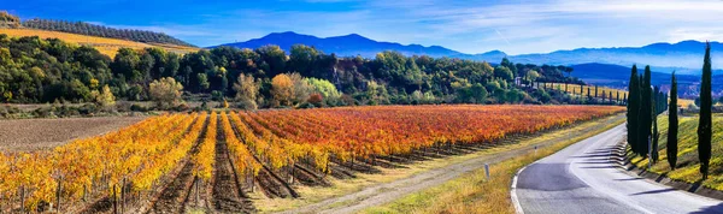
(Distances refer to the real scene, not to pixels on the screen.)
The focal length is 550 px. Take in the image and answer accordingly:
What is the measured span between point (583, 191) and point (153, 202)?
1856cm

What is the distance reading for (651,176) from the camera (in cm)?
2770

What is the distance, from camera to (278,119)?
258 ft

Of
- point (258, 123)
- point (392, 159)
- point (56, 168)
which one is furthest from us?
point (258, 123)

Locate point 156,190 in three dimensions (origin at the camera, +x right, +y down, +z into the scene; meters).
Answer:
(-10.39, 4.24, 27.62)

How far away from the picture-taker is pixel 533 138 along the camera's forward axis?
6812cm

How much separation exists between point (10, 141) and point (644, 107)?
55361 mm

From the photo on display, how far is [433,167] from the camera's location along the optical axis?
4069 centimetres

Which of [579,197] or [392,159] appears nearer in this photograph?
[579,197]

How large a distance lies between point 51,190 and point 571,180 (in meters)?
22.3

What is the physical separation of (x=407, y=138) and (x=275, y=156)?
711 inches

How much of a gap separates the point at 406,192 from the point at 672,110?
48.7 ft

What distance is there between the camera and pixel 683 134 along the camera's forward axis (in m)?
47.2

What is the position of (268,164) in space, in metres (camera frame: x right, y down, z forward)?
(-6.51, 3.99, 38.09)

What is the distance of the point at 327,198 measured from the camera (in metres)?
27.2

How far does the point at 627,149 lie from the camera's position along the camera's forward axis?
47.0 metres

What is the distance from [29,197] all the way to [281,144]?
22365mm

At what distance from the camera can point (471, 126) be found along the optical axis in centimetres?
6525

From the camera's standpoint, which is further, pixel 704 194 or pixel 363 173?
pixel 363 173

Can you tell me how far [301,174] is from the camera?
3491 cm

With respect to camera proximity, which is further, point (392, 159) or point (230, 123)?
point (230, 123)

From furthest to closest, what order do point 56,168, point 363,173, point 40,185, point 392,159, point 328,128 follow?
1. point 328,128
2. point 392,159
3. point 363,173
4. point 56,168
5. point 40,185

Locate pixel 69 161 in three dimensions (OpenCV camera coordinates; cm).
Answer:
(-1607, 301, 3003)
